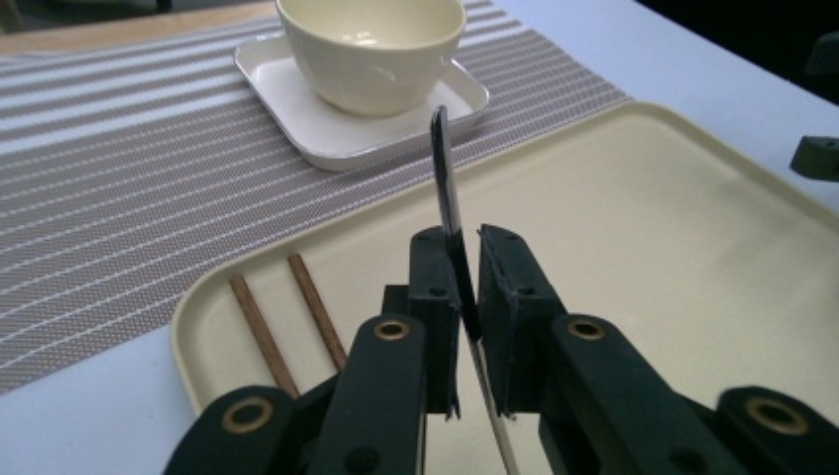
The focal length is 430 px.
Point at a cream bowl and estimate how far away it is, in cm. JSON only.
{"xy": [382, 76], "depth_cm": 25.3}
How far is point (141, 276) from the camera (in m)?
0.21
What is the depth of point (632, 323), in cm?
22.3
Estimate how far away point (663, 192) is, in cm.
29.3
